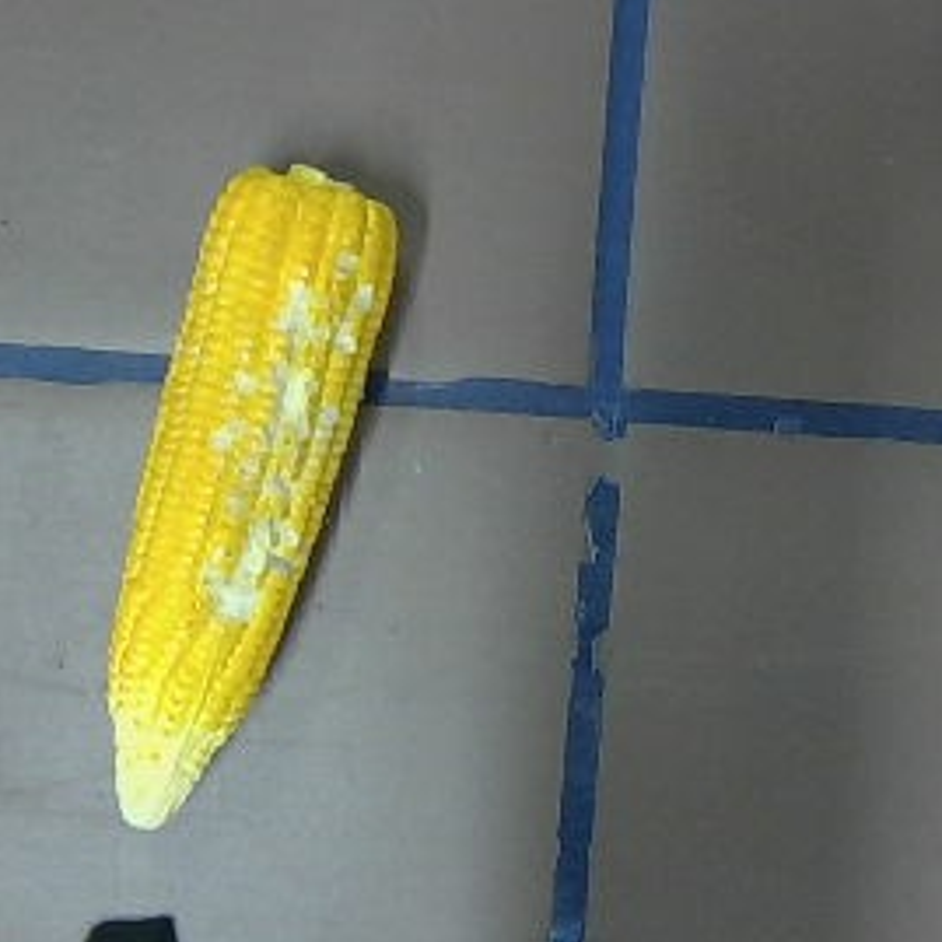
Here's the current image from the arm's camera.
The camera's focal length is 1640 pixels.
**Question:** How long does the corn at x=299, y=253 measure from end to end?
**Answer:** It's about 7.5 inches long.

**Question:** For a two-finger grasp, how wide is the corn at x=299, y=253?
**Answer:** The corn at x=299, y=253: about 1.9 inches.

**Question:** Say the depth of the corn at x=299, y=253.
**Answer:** 16.8 inches from the camera.

